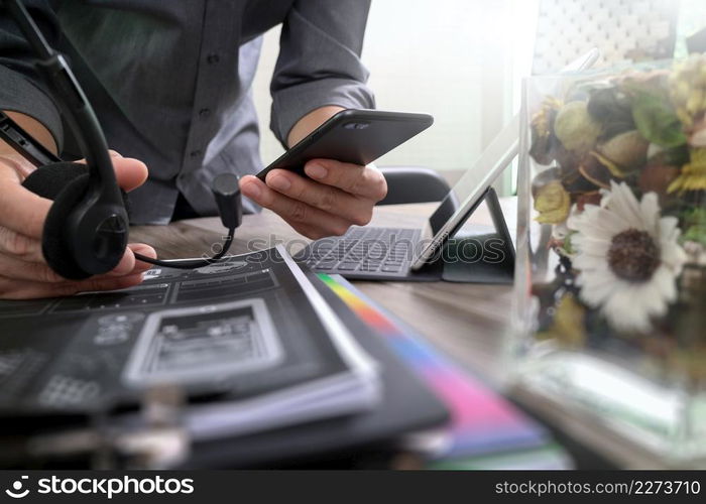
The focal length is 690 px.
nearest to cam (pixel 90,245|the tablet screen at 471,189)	Pixel 90,245
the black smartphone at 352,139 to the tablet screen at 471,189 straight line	114 millimeters
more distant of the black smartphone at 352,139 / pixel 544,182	The black smartphone at 352,139
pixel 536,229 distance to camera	455 millimeters
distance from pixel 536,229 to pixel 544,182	31 millimeters
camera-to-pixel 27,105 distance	724 millimeters
